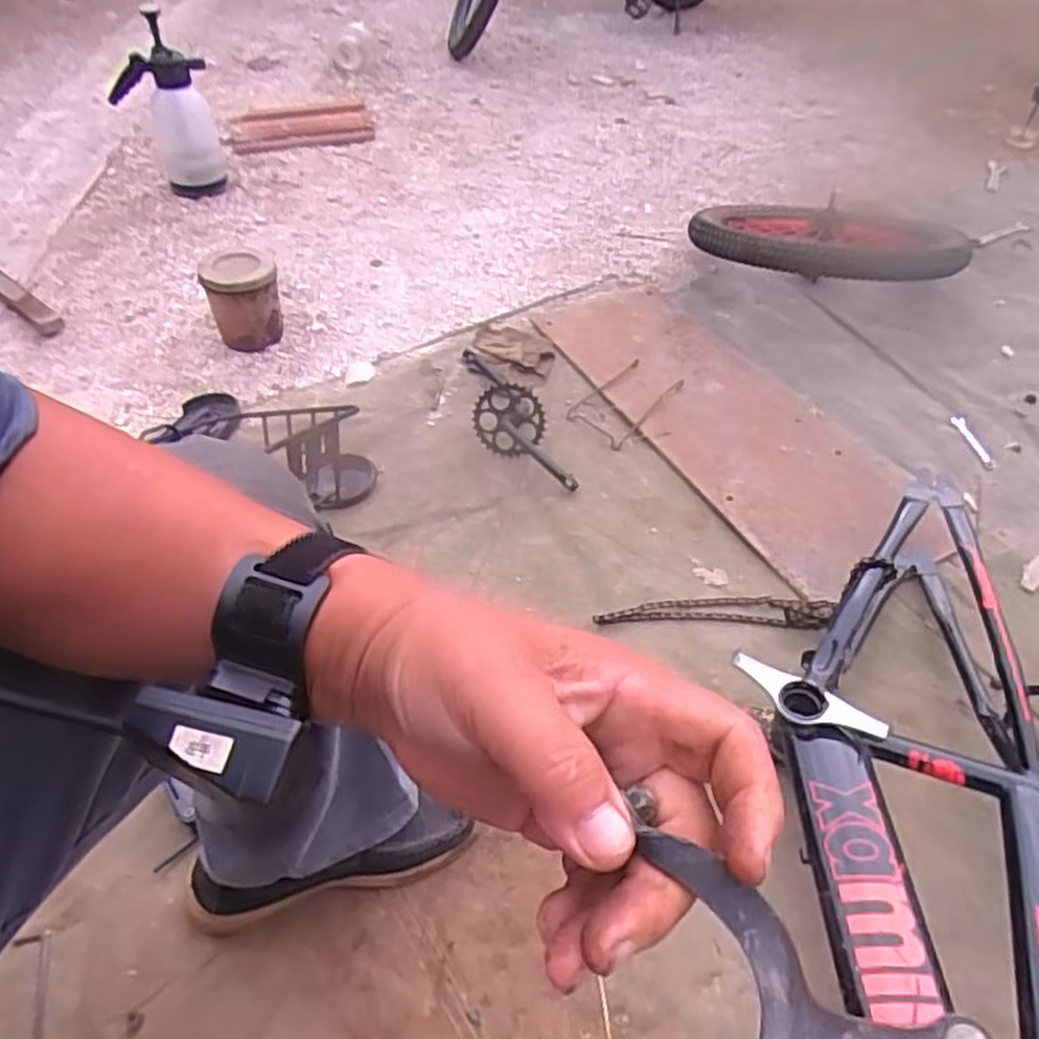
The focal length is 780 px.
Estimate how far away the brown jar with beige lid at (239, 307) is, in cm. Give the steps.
Endpoints: (239, 250), (240, 352)
True size ≈ 18.0 cm
Apparent size = √((240 − 239)² + (352 − 250)²) = 102 px
Distance = focal length × true size ÷ apparent size = 780 × 18.0 ÷ 102 = 137.6 cm
